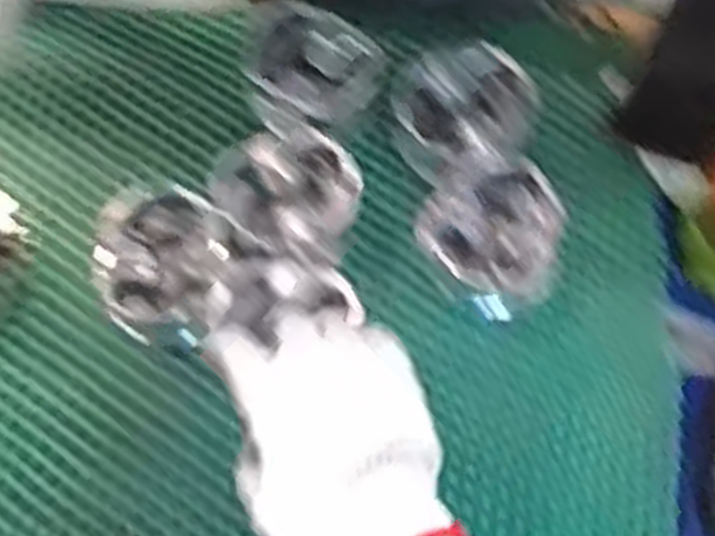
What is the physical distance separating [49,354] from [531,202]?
315 mm

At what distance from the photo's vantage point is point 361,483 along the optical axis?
463mm

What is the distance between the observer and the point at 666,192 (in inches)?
27.47

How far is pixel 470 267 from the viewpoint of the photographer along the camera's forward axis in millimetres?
671

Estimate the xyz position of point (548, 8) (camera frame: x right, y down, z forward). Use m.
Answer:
(0.137, -0.187, 0.756)

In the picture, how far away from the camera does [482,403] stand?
667mm

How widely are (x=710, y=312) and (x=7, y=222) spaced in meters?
0.471

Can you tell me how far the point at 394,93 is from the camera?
0.688 metres

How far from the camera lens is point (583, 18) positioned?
2.466 feet

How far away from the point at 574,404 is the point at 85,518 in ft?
0.999

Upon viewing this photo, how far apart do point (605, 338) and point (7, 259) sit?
391mm

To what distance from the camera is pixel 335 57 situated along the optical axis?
2.315ft

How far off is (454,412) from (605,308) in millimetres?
123

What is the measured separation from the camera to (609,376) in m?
0.679

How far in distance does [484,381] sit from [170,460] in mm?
198

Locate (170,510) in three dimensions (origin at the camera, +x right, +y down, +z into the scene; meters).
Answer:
(-0.110, 0.143, 0.646)

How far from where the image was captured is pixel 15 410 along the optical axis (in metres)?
0.662

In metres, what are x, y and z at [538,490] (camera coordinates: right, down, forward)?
(0.110, 0.134, 0.651)
